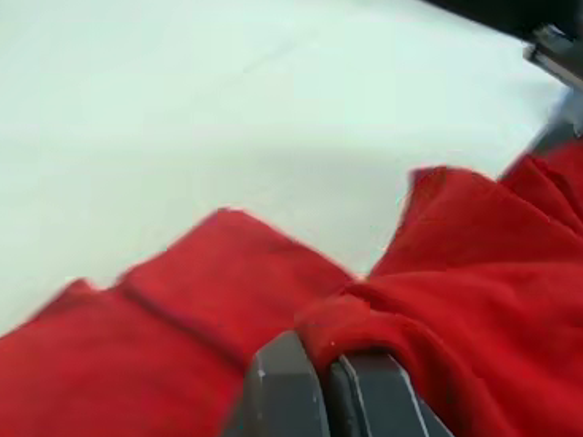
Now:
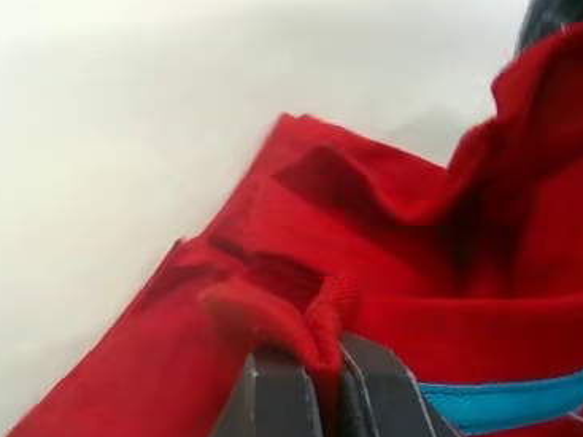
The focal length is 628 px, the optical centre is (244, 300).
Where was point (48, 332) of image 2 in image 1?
out of view
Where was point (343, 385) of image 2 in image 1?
on the gripper
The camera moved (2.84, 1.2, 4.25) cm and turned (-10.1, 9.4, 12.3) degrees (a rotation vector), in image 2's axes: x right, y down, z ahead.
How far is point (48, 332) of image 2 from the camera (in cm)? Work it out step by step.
In image 1: out of view, so can't triangulate
Estimated depth ~ 15.3 cm
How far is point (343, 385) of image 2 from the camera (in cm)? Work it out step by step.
In image 1: it moves with the camera, so can't triangulate
Estimated depth ~ 7.4 cm
